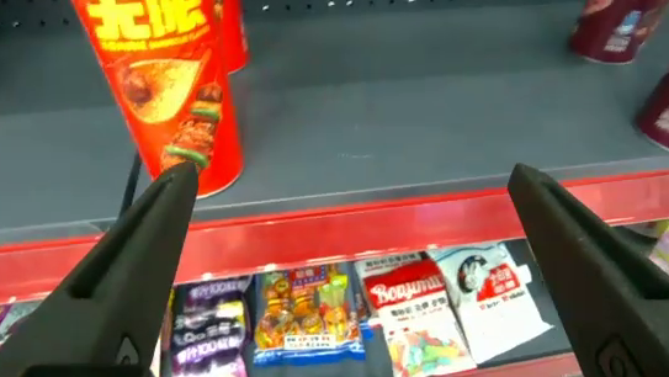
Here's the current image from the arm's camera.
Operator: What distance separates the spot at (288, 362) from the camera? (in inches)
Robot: 22.9 in
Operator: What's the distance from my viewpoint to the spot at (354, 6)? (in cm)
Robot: 48.2 cm
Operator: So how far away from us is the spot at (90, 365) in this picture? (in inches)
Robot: 2.4 in
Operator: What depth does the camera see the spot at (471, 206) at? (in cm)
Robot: 28.2 cm
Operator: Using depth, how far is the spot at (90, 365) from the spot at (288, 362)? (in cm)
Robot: 56.8 cm
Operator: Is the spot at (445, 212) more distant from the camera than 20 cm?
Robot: Yes
